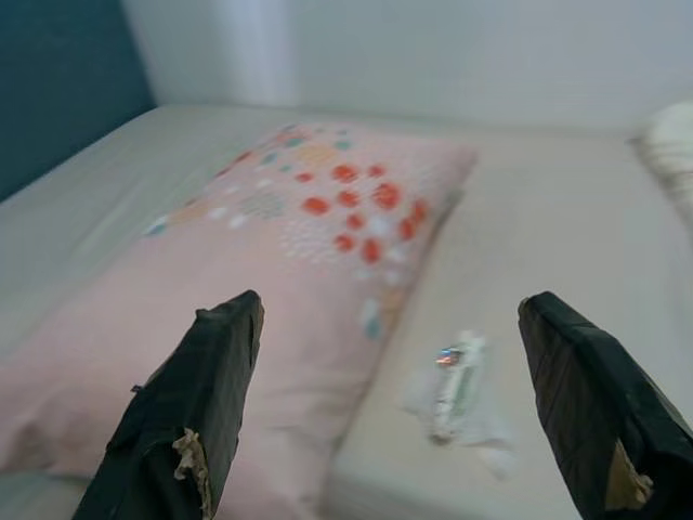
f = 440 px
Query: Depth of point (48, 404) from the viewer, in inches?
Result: Point (48, 404) sits about 15.7 inches away.
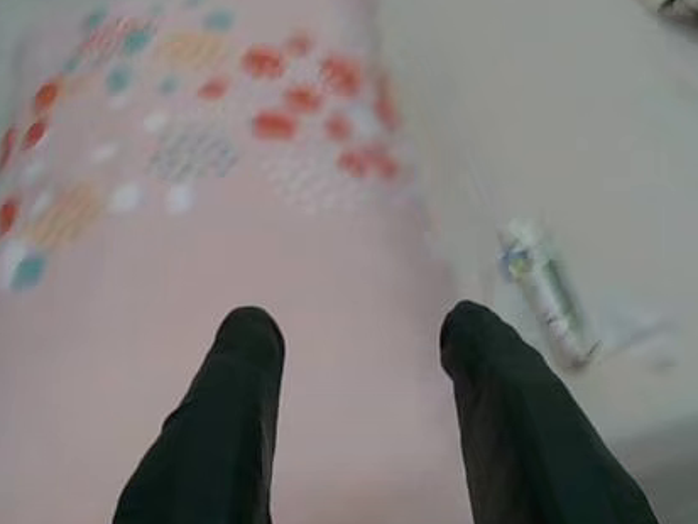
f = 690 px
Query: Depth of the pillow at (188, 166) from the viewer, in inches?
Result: The pillow at (188, 166) sits about 17.8 inches away.
